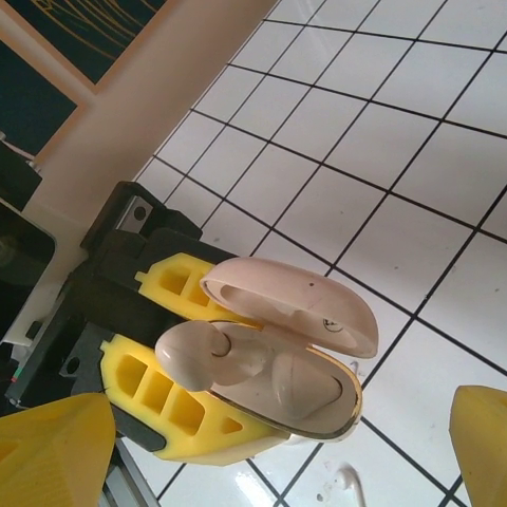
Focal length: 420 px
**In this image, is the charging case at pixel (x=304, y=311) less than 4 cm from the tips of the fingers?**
yes

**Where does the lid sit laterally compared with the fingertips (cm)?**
right 0.2

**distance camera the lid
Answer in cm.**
10.8

